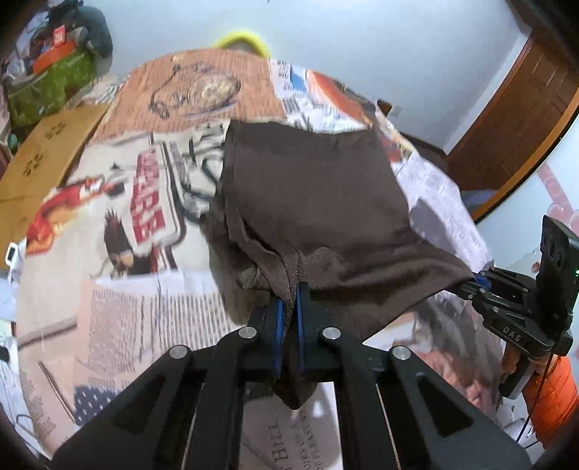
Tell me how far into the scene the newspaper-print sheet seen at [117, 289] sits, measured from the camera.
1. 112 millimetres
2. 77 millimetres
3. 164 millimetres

3

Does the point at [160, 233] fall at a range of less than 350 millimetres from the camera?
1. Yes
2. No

1

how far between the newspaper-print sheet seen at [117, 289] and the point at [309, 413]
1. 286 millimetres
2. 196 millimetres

2

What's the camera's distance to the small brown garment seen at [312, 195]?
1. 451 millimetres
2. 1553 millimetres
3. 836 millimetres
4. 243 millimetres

4

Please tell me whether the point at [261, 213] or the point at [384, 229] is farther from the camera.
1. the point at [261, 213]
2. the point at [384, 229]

2

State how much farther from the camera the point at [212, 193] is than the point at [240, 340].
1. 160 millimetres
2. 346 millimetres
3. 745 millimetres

1

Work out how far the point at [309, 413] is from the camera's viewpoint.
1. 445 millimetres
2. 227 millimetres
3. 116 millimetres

3

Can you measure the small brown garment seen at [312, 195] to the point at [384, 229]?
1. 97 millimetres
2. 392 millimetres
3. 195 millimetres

1

